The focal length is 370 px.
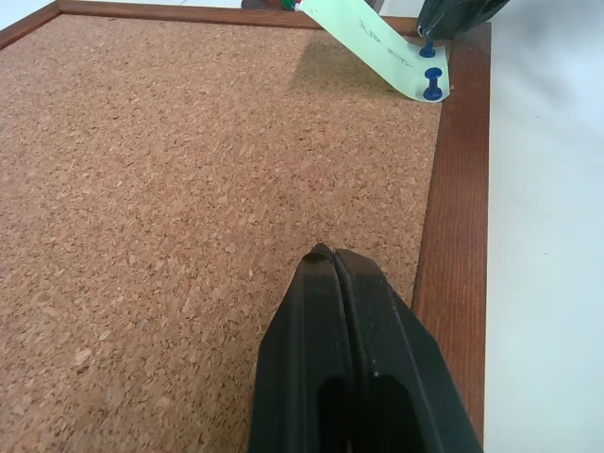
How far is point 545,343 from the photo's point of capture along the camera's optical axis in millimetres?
101

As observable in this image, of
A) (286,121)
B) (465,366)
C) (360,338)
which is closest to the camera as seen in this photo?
(360,338)

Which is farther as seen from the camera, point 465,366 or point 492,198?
point 492,198

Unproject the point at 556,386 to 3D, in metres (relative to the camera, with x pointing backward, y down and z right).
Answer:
(-0.094, 0.040, 0.065)

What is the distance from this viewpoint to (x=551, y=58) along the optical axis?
0.192 metres

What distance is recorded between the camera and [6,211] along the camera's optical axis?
13.2cm

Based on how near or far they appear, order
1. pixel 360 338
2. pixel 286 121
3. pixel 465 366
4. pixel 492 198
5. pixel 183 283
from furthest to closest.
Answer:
pixel 286 121, pixel 492 198, pixel 183 283, pixel 465 366, pixel 360 338

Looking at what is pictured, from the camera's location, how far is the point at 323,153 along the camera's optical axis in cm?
14.1

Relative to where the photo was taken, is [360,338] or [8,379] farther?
[8,379]

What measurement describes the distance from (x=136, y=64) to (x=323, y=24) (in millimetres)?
111

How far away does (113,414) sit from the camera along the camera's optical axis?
87mm

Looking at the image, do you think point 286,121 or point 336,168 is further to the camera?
point 286,121

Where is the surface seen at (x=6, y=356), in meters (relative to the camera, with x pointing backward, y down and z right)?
(-0.097, 0.033, -0.078)

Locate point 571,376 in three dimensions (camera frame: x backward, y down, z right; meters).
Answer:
(-0.095, 0.038, 0.070)

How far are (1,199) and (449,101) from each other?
18.0cm

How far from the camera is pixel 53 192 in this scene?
0.449 ft

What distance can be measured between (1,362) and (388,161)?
0.431 feet

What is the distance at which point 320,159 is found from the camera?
0.455ft

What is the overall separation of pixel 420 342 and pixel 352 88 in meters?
0.132

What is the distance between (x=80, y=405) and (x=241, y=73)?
0.509 ft

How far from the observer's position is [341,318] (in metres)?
0.068

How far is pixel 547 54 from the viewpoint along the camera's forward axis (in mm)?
195

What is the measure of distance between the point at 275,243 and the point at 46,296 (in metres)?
0.069
